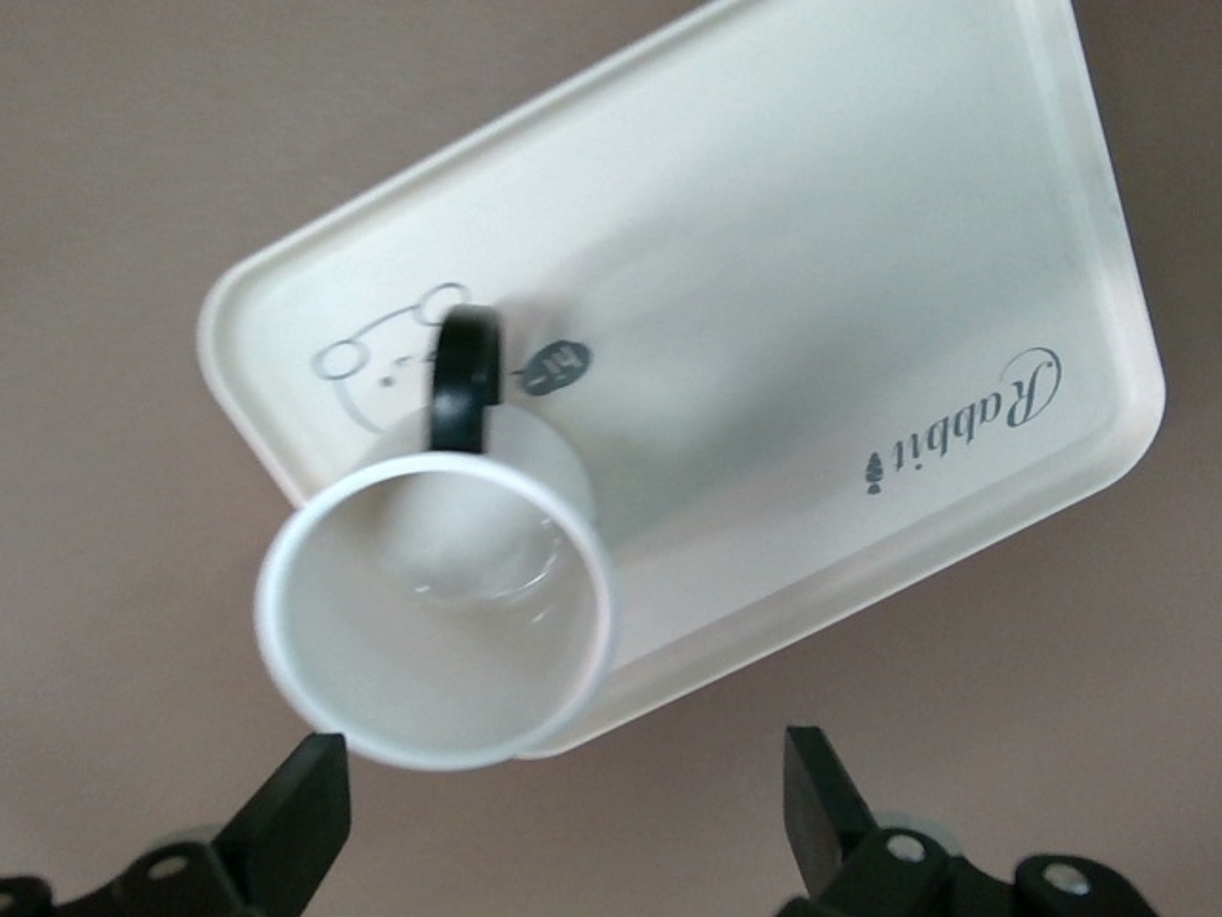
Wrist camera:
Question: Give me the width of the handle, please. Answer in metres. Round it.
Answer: 0.02 m

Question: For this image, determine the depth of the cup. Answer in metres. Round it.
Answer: 0.29 m

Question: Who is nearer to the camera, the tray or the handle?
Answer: The handle

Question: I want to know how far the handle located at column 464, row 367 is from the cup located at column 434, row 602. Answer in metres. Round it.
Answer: 0.12 m

